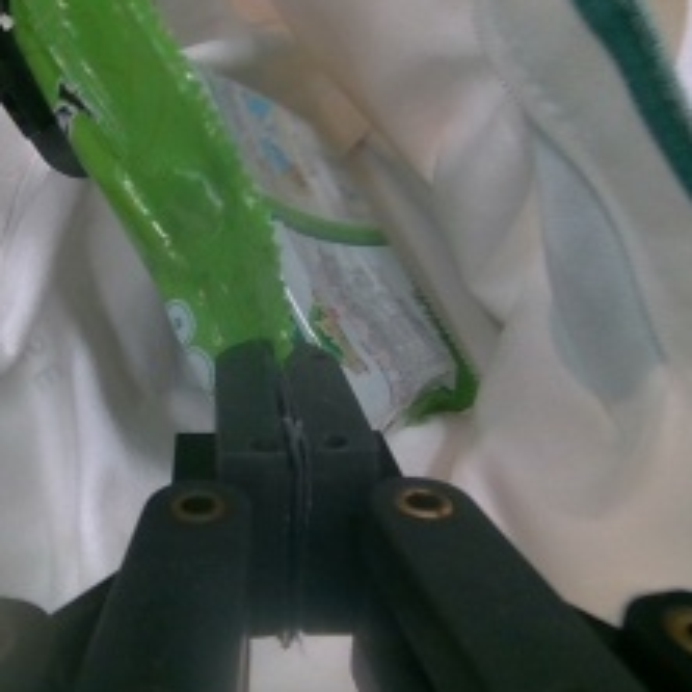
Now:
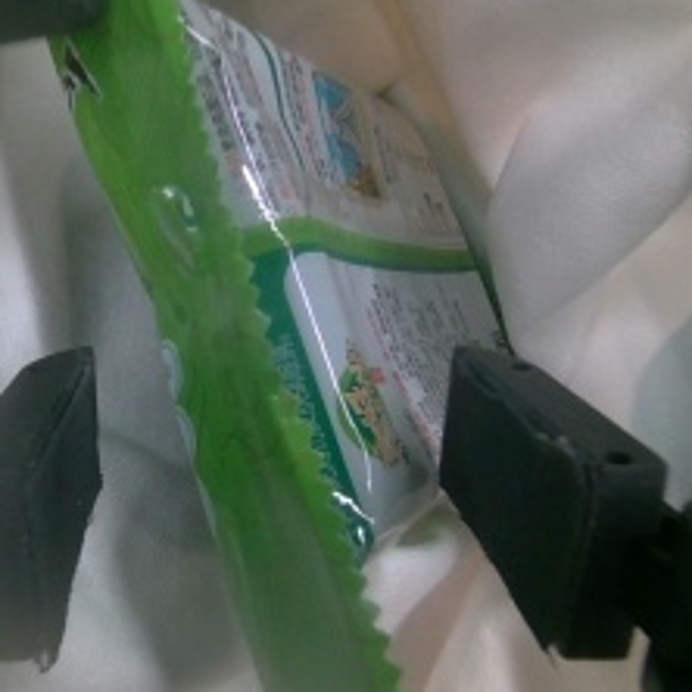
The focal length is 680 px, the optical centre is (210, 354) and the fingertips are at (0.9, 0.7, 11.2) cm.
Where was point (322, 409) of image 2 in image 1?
[301, 335]
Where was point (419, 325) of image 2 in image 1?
[355, 283]
